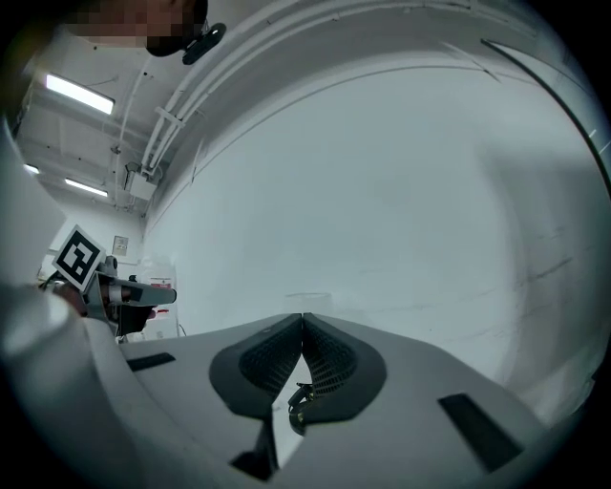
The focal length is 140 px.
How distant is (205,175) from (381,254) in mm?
1485

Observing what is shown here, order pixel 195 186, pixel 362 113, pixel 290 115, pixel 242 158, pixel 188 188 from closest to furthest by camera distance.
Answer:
pixel 362 113 → pixel 290 115 → pixel 242 158 → pixel 195 186 → pixel 188 188

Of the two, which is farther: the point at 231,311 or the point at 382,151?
the point at 231,311

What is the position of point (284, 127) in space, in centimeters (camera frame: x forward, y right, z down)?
(72.0, -12.3, -67.2)

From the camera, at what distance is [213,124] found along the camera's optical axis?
4.926 ft

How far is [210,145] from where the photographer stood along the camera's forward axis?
128.8 cm

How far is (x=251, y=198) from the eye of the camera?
2.265ft

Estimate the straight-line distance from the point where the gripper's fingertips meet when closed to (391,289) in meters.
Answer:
0.351

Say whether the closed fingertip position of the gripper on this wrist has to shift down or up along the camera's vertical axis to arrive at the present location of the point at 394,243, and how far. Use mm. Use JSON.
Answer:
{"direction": "up", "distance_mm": 47}

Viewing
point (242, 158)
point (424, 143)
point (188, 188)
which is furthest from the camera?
point (188, 188)

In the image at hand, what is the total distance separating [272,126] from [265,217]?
65.8 centimetres

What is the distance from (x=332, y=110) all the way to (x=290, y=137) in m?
0.262

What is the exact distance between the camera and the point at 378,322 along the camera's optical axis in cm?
34.1

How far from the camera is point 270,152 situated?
0.713m

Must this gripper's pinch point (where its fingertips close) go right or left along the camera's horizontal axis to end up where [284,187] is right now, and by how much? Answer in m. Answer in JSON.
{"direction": "left", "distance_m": 0.079}

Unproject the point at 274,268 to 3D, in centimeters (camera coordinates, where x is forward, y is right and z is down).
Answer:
(53.4, -11.5, 10.5)

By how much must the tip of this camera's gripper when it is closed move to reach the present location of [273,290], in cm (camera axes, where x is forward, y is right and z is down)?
(40.9, -11.0, 13.3)

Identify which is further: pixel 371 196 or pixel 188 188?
pixel 188 188

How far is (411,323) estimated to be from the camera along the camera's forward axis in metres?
0.300

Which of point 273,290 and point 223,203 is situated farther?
point 223,203

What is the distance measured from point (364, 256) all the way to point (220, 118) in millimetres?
2398

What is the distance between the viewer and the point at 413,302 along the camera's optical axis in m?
0.312

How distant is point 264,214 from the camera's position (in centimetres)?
61.9

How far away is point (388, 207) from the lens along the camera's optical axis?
395mm

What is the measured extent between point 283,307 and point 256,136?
1.054m

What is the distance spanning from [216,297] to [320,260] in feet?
2.015

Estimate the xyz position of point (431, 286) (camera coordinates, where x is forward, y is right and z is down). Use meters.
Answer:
(0.299, 0.336, 0.119)
